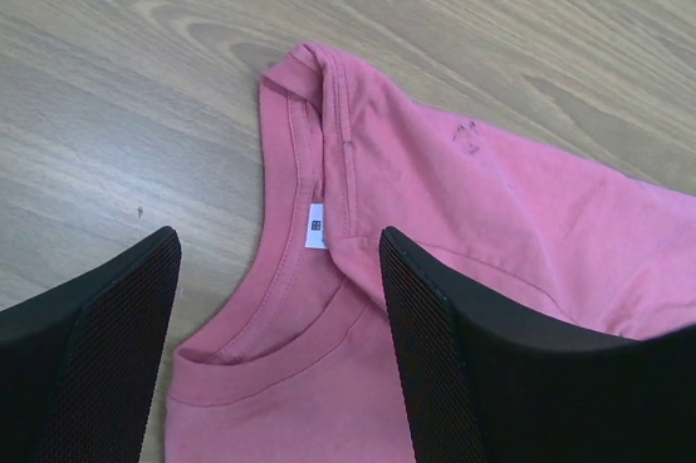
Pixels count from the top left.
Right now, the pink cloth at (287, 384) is 148mm from the gripper tips.
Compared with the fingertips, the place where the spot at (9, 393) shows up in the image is lower.
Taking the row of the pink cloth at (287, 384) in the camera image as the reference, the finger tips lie above it.
